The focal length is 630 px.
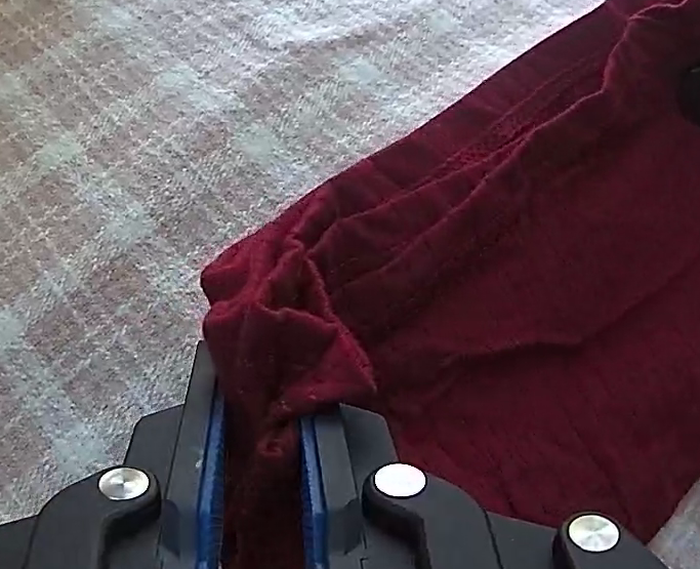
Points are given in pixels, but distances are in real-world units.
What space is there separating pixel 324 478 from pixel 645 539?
0.109 metres

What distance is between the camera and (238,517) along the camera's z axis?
0.114 m

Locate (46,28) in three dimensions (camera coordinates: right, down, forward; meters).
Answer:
(-0.112, -0.094, 0.202)

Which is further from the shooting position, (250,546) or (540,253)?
(540,253)

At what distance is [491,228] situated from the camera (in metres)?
0.147

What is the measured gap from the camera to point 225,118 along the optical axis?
0.194 metres

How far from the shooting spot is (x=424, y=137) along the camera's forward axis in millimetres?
159

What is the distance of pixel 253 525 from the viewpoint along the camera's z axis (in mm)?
113

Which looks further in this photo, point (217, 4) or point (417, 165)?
point (217, 4)

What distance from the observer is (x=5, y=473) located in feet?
0.452

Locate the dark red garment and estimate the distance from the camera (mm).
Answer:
(530, 279), 148 mm

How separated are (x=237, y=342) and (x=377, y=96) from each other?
5.12 inches

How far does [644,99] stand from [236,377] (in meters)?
0.137

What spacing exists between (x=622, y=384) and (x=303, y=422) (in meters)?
0.094

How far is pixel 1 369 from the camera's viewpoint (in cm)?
14.9

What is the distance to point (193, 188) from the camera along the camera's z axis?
18.2 centimetres

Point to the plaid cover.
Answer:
(28, 135)

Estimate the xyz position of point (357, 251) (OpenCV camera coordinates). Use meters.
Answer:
(0.002, -0.007, 0.137)

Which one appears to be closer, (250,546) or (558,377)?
(250,546)
